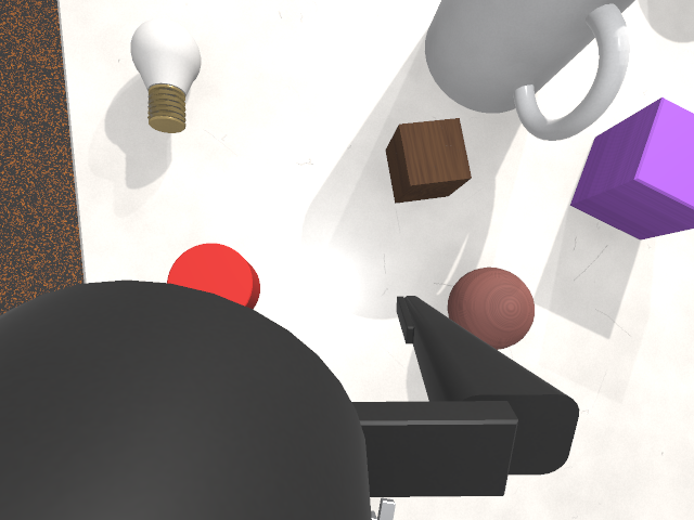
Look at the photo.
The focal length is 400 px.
Question: Need the left-right offset of the block at (427, 159) wrt the fingertips. (Unit: cm) Just the number. Positive means right.
Answer: 7.4

Question: alignment move for the bulb, in cm? Just the number. Count right and down as positive.
Answer: -4.8, -7.9

Question: lateral/vertical alignment correction for the block at (642, 173)
(Unit: cm) Just the number. Count right and down as positive.
Answer: 17.1, -3.4

Question: How far do the fingertips need to slide left or right to match up with pixel (575, 388), in cm? Just the number. Use signs: + is right.
Answer: 15.8

Question: Check whether the end effector's approach axis comes within 4.6 centimeters of the cylinder. Write 1 for yes and 0 for no.
Answer: 1

Question: Checking alignment with the mug: does the arm go left or right?
Answer: right

Question: left or right of the gripper, the ball?
Answer: right

